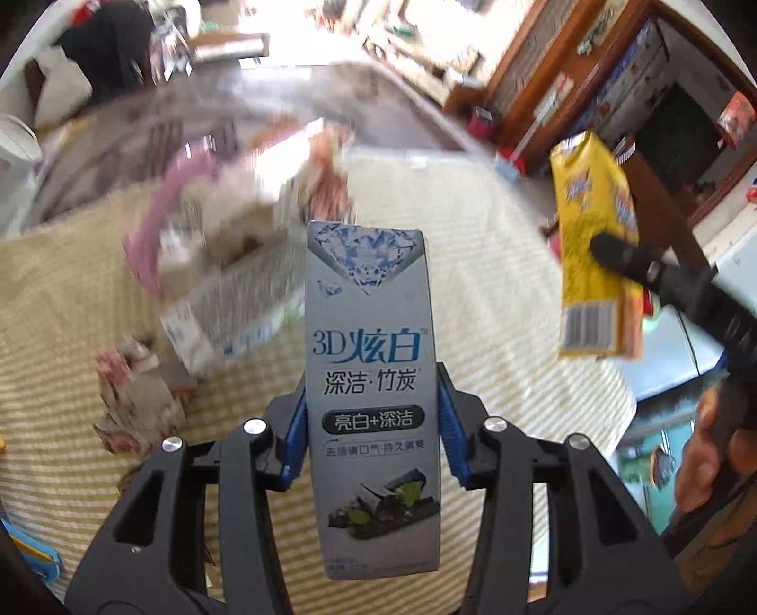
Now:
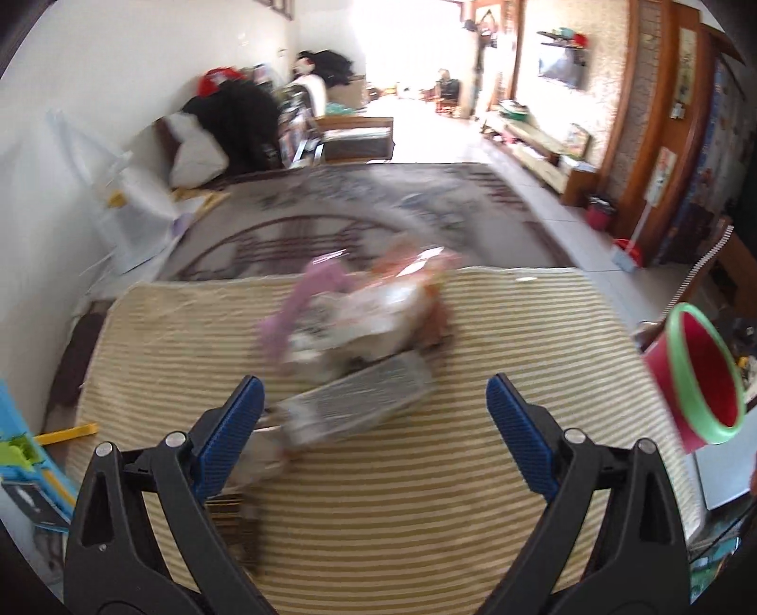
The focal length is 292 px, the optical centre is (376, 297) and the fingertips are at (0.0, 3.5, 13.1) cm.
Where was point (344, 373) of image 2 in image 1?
[223, 269]
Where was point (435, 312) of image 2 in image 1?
[325, 182]
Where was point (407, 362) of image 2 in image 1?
[298, 244]
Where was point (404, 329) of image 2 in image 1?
[292, 203]
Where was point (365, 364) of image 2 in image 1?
[249, 252]
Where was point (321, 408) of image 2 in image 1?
[207, 323]
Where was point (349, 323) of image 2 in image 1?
[227, 202]
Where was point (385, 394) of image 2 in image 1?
[276, 290]
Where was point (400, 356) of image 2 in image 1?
[290, 236]
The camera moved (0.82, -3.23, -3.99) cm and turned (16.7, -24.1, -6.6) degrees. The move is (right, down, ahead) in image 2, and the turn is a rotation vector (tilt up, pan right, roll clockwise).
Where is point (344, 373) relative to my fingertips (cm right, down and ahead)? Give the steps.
Same point in image 1: (223, 269)
Lens distortion: too large to triangulate
Depth by eye ≈ 23.6 cm
Right of the camera ≈ -2.7 cm
Down from the camera ≈ 6.3 cm
Offset = (right, down, depth) - fingertips = (-2.7, 6.3, 23.6) - (0.0, 3.5, 13.1) = (-2.7, 2.8, 10.5) cm
Between the fingers? no
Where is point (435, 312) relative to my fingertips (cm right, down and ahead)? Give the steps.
Same point in image 1: (325, 182)
Lens distortion: too large to triangulate
Depth by eye ≈ 24.5 cm
Right of the camera = (x - centre x) · depth / focal length = (435 - 376) · 24.5 / 292 = 5.0 cm
Down from the camera = (y - centre y) · depth / focal length = (312 - 297) · 24.5 / 292 = 1.3 cm
Offset = (right, down, depth) - fingertips = (5.0, 1.3, 24.5) - (0.0, 3.5, 13.1) = (5.0, -2.2, 11.4) cm
Between the fingers? no
